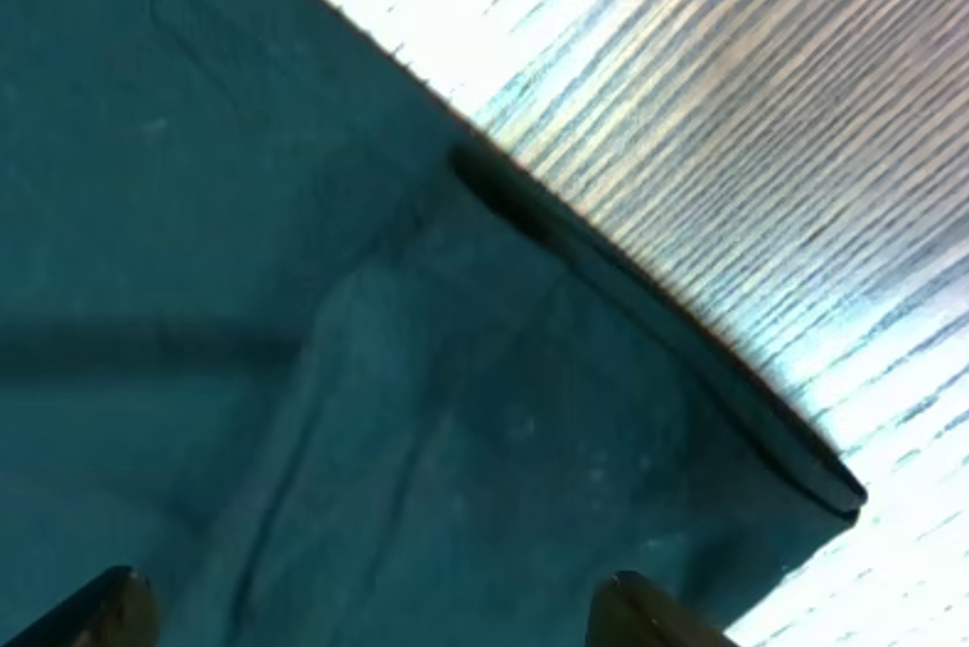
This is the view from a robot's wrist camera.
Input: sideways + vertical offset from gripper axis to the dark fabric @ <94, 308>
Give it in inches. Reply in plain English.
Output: To line the gripper up with the dark fabric @ <94, 308> in its own frame, it should move 3.1 inches left and 0.8 inches down.
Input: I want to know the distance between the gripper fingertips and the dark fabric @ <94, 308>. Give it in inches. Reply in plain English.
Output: The dark fabric @ <94, 308> is located 6.3 inches from the end effector's fingertips.
